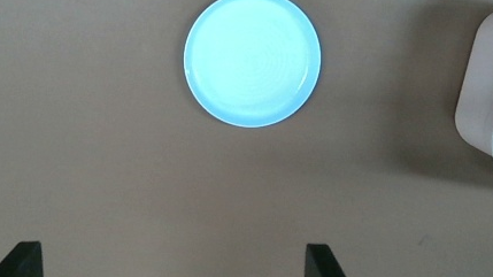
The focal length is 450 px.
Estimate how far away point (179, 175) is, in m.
0.653
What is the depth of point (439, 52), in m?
0.616
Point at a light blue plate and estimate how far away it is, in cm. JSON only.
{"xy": [252, 46], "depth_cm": 61.6}
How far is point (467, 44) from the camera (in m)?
0.613
